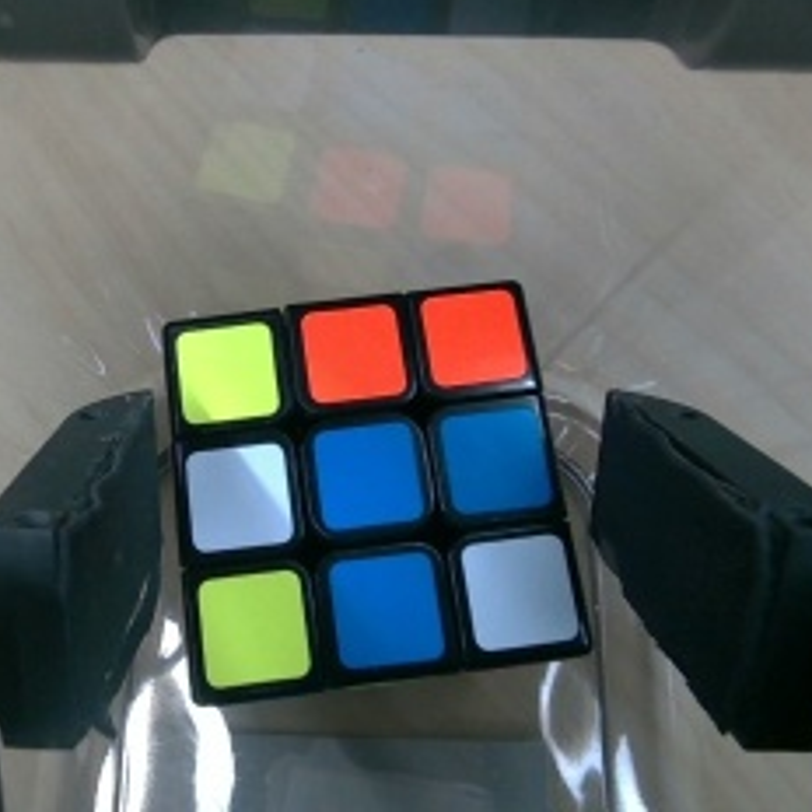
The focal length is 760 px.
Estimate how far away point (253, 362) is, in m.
0.110
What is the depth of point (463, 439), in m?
0.108
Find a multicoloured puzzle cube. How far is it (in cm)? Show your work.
Location: (369, 488)
Edges: (343, 302), (392, 677)
Size in the image = √((392 − 343)² + (677 − 302)²) = 378 px
True size ≈ 5.4 cm
Depth = focal length × true size / size in the image = 760 × 5.4 / 378 = 10.9 cm
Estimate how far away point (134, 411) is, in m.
0.093
